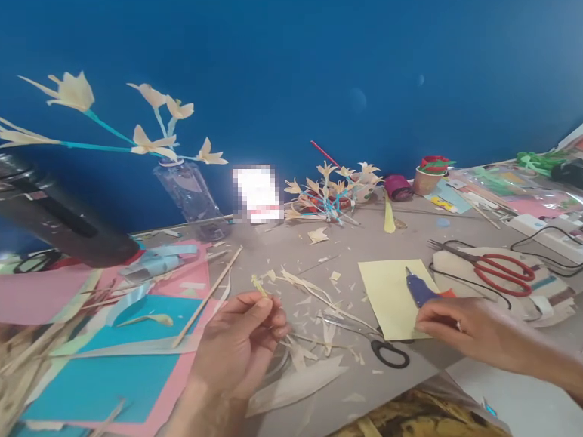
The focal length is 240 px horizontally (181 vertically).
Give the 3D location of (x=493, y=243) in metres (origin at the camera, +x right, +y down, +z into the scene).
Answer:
(0.440, 0.072, 0.454)

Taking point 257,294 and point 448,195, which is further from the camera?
point 448,195

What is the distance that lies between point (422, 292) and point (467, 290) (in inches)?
3.01

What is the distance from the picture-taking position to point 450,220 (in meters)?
0.52

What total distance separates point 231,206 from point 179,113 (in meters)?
0.23

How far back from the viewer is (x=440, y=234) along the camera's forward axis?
0.49m

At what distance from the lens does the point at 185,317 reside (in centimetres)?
37.8

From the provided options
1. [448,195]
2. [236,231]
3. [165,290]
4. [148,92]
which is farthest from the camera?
[448,195]

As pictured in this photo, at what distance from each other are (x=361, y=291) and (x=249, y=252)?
0.23 meters

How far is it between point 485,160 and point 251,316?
945 mm

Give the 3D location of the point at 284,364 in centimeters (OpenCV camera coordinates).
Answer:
(-0.7, 25.4, 31.0)

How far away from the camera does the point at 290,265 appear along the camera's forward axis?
449 millimetres

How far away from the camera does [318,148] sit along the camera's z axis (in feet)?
1.61

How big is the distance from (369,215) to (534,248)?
364mm

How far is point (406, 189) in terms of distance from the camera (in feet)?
1.87

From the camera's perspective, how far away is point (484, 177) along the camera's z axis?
65.9cm

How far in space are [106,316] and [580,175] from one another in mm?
1210

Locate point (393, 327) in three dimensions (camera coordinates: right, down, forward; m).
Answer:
(0.149, 0.211, 0.321)

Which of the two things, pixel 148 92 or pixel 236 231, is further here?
pixel 236 231

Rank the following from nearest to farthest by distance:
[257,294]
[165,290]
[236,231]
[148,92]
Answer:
[257,294] < [148,92] < [165,290] < [236,231]

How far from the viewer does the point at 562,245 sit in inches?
16.15

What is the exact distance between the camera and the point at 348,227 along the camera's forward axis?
20.67 inches

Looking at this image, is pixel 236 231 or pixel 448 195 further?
pixel 448 195
